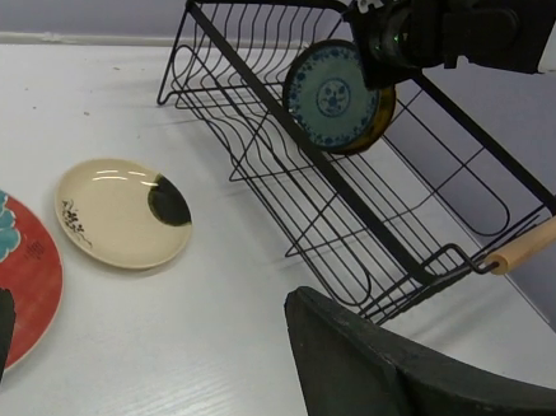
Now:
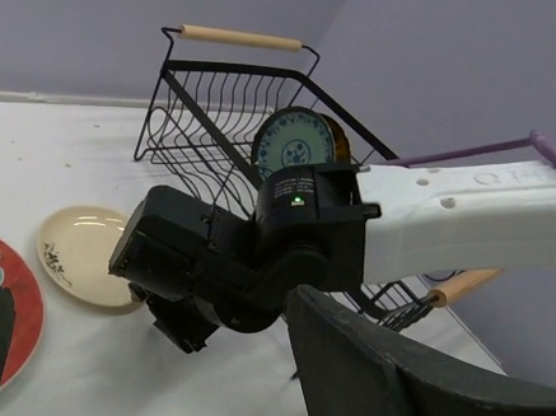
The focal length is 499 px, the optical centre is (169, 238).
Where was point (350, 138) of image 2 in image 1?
hidden
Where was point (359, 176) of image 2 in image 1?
moved
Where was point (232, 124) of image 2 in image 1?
[264, 62]
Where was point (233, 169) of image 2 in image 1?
[265, 114]
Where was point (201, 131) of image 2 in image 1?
[230, 71]
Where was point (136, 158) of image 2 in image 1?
[160, 103]
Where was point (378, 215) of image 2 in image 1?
moved
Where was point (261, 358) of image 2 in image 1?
hidden
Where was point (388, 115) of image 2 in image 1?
hidden
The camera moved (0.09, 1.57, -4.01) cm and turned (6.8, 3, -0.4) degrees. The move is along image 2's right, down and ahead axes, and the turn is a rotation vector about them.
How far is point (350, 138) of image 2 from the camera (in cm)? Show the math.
Match in image 1: hidden, so can't triangulate
Depth by eye ≈ 94.4 cm
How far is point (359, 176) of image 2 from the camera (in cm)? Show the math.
Match in image 1: it moved, so can't triangulate
Depth by eye ≈ 31.0 cm
